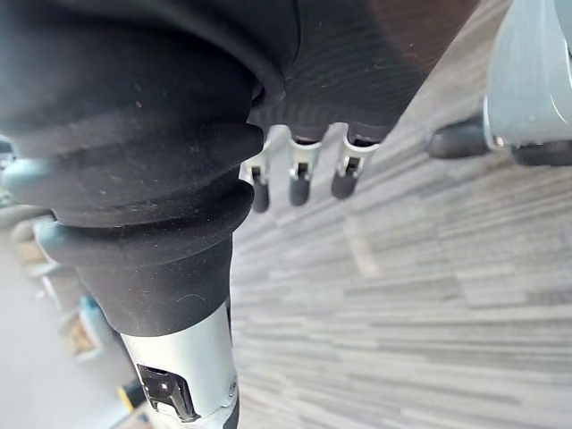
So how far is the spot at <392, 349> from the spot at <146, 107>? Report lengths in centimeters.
About 97.0cm, straight-line.

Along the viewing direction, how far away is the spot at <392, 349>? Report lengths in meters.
Maybe 0.842m.

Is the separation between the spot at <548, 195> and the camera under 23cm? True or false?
False.

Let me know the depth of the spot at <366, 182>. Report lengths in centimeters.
It's 69.5cm away.

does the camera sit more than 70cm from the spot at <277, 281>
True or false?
True.

